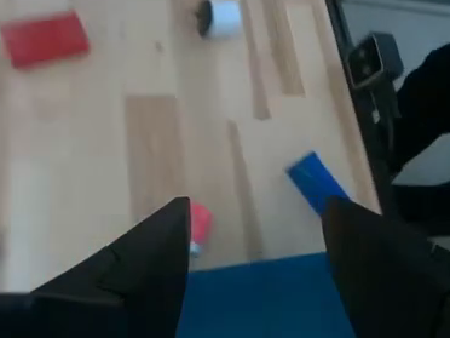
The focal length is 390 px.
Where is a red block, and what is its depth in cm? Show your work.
Location: (45, 39)
Opposite edges: (7, 49), (83, 28)
Size in pixels = √((83 - 7)² + (49 - 28)²) = 79 px
Real size ≈ 6.1 cm
Distance = focal length · real size / size in pixels = 390 · 6.1 / 79 = 30.1 cm
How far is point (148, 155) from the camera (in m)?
0.328
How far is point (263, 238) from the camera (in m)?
0.334
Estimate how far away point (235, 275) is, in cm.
31.1
